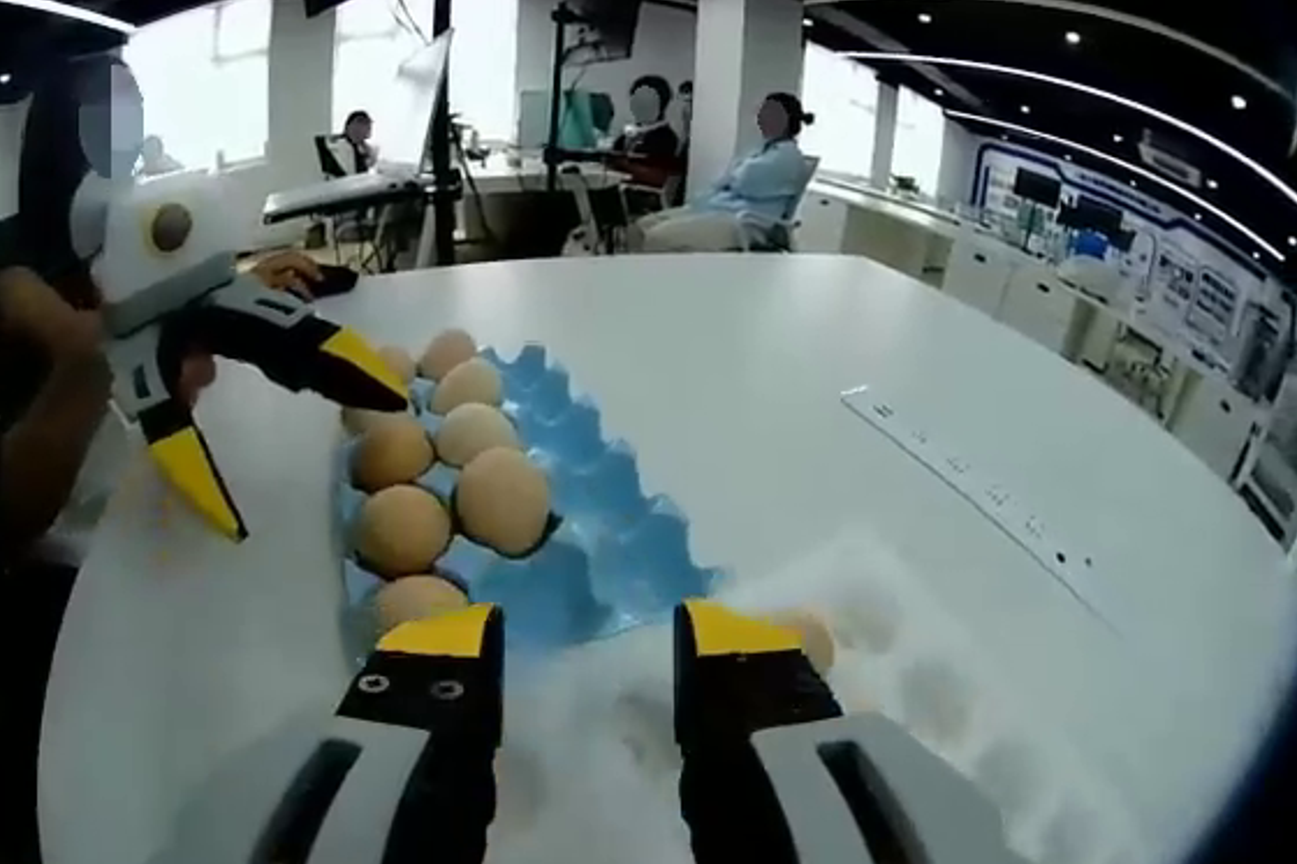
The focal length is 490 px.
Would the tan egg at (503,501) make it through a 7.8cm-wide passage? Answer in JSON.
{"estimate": true}

